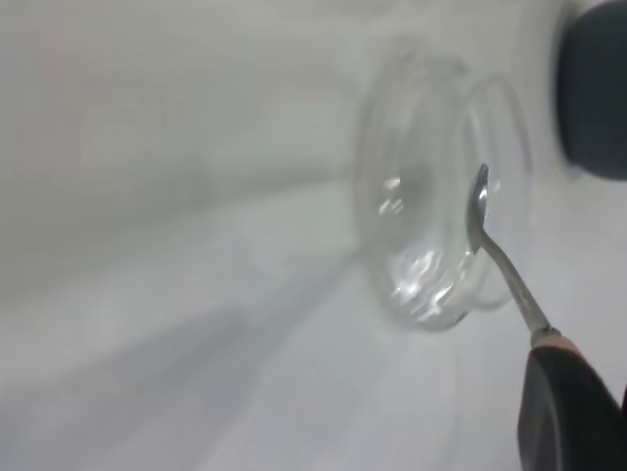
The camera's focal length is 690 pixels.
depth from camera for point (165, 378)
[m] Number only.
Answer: 0.150
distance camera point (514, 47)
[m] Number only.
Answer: 0.308
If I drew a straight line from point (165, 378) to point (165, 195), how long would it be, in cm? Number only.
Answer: 3.9
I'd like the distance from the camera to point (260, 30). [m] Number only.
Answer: 0.170
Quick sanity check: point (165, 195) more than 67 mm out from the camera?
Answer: Yes.
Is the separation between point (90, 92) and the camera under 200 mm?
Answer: Yes.
